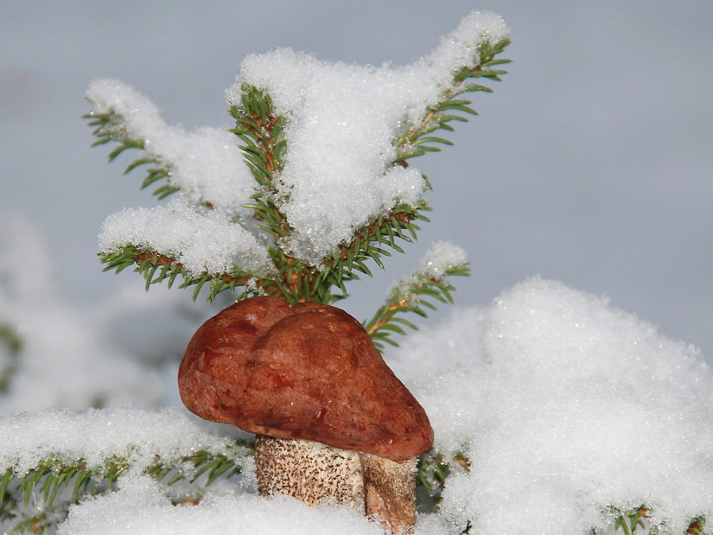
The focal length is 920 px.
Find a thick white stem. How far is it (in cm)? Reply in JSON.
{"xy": [338, 479], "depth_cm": 30.2}
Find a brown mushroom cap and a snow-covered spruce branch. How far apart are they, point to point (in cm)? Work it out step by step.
Brown mushroom cap: pixel (302, 378), depth ≈ 27.1 cm
Snow-covered spruce branch: pixel (299, 174), depth ≈ 31.1 cm
Gap in the image plane ≈ 6.8 cm
Depth gap = 31.1 - 27.1 = 4.0 cm
Distance = √(gap in the image plane² + depth gap²) = √(6.8² + 4.0²) = 7.9 cm
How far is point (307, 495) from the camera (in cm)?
30.2
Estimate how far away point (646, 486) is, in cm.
29.6
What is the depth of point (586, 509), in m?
0.30
